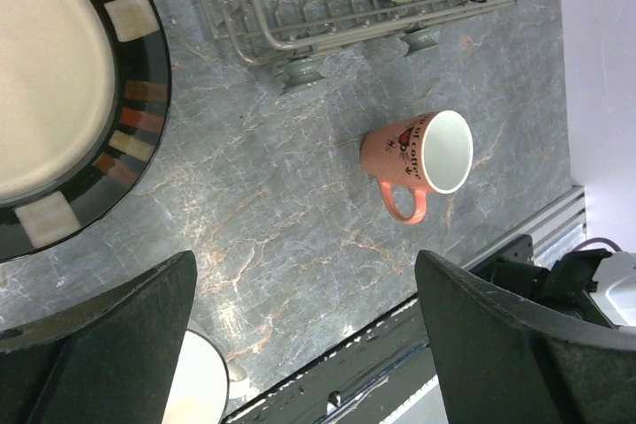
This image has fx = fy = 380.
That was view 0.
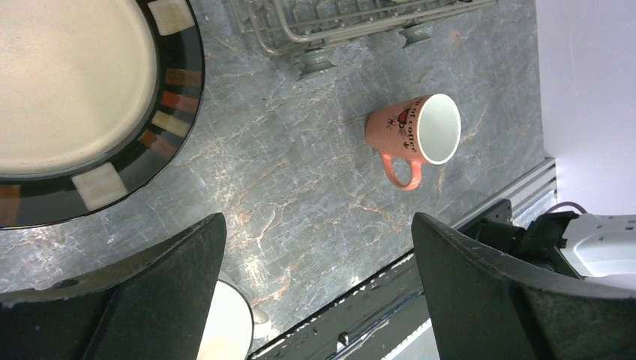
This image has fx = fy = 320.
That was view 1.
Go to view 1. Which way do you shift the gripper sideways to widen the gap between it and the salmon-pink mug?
Left
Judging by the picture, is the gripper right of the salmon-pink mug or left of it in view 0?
Left
